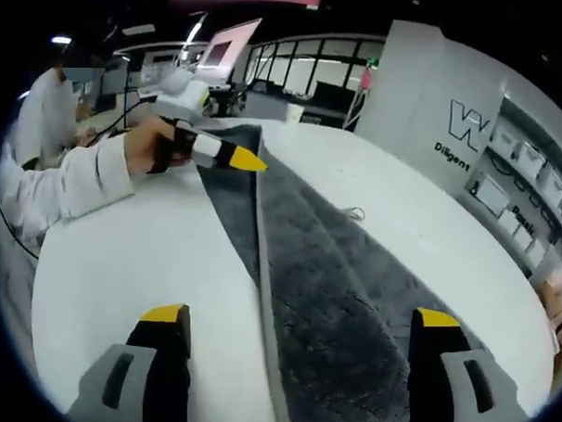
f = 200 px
Q: farther from camera: the spot at pixel [429, 169] or the spot at pixel [244, 181]? Use a full sentence.
A: Looking at the spot at pixel [429, 169] and the spot at pixel [244, 181], the one further back is the spot at pixel [429, 169].
Q: Which has the larger distance to the camera, the spot at pixel [367, 134] or the spot at pixel [181, 127]? Use a full sentence.
A: Of the spot at pixel [367, 134] and the spot at pixel [181, 127], the one sitting further away is the spot at pixel [367, 134].
Q: The spot at pixel [299, 355] is how far from the camera in inches? Use a full sentence.
A: The spot at pixel [299, 355] appears at a camera distance of 4.6in.
Q: ok so the spot at pixel [382, 65] and the spot at pixel [164, 242], which one is further away from the camera in this shot
Use a full sentence.
A: In terms of distance to the camera, between the spot at pixel [382, 65] and the spot at pixel [164, 242] the larger belongs to the spot at pixel [382, 65].
